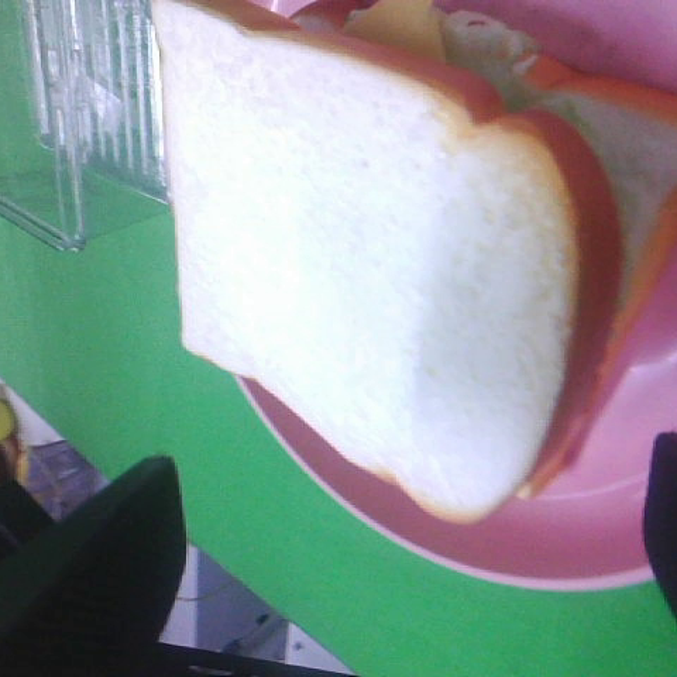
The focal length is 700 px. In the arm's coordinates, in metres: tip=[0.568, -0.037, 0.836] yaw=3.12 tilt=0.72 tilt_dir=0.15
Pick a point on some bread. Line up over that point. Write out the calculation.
Bread: pixel (398, 246)
Spot straight below the gripper: (513, 405)
Offset right in the picture ≈ -0.032 m
Offset up in the picture ≈ 0.027 m
Picture right, in the arm's axes = (cos(yaw), sin(yaw)) = (cos(3.12), sin(3.12)) = (-1.000, 0.022)
Picture up, in the arm's axes = (-sin(yaw), cos(yaw)) = (-0.022, -1.000)
Move = offset right · picture right + offset up · picture up = -0.032 · (-1.000, 0.022) + 0.027 · (-0.022, -1.000) = (0.031, -0.028) m
Goal = tip + move = (0.568, -0.037) + (0.031, -0.028) = (0.599, -0.065) m
Distance to move = √(0.031² + (-0.028)²) = 0.042 m
Lined up before the move (within 0.02 m)? 0.042 ≥ 0.02, so no
